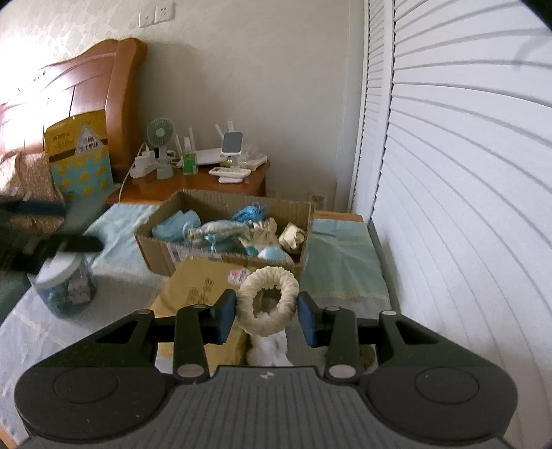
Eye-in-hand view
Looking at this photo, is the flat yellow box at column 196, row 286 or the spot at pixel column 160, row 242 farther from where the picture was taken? the spot at pixel column 160, row 242
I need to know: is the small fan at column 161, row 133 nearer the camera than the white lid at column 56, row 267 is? no
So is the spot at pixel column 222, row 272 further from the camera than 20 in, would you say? no
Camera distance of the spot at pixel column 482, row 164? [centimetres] 14.6 cm
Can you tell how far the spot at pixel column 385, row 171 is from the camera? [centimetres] 42.6 cm
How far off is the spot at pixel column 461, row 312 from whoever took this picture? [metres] 0.163 m
